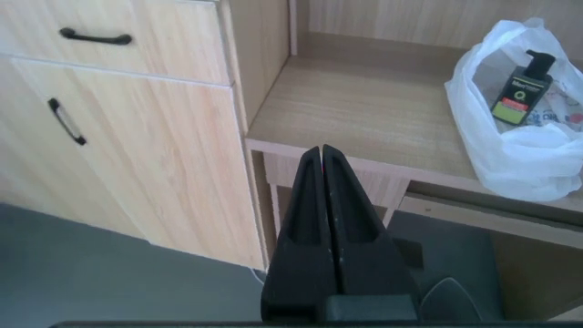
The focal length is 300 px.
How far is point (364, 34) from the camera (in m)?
0.72
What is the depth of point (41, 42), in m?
0.46
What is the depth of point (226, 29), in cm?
39.5
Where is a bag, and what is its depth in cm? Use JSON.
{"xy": [525, 158], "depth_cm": 39.0}
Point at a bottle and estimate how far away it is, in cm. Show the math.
Position in the image: (529, 82)
Opposite edges: (510, 77), (540, 98)
Apparent size = sqrt((540 - 510)**2 + (98 - 77)**2) = 37 px
Physical size ~ 5.8 cm
Depth = focal length * physical size / apparent size = 300 * 5.8 / 37 = 47.0 cm
